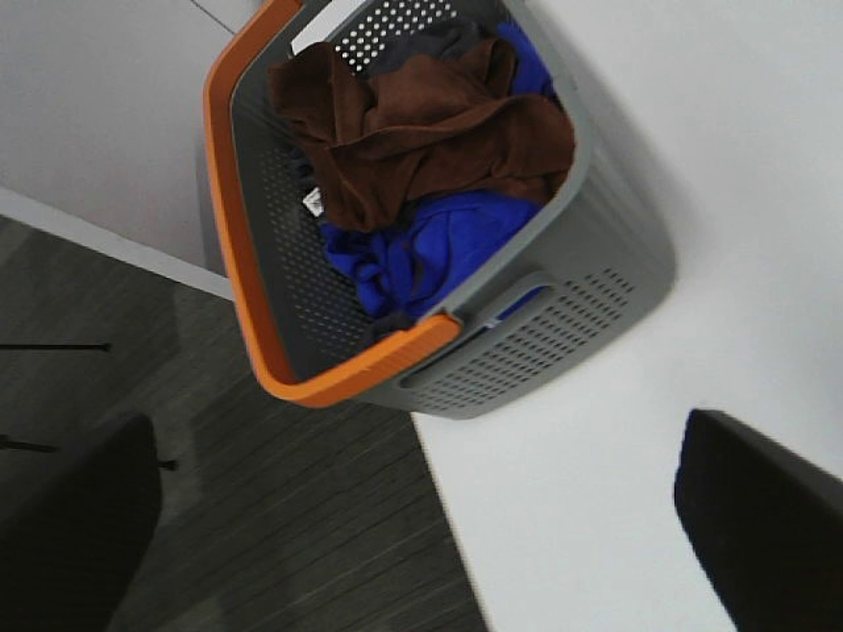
For the fingers to point straight at the towel at (434, 125), how much horizontal and vertical travel is needed?
Right 1.7 cm and up 1.2 cm.
Must the jaws be moved left so they line up with the grey perforated basket at (567, 331)?
No.
What is the forward (approach-axis) distance from the jaw tips to the towel at (434, 125)?
40.4 cm.
How far ahead of the fingertips is the grey perforated basket at (567, 331), measured along the gripper's pointing direction?
29.8 cm.
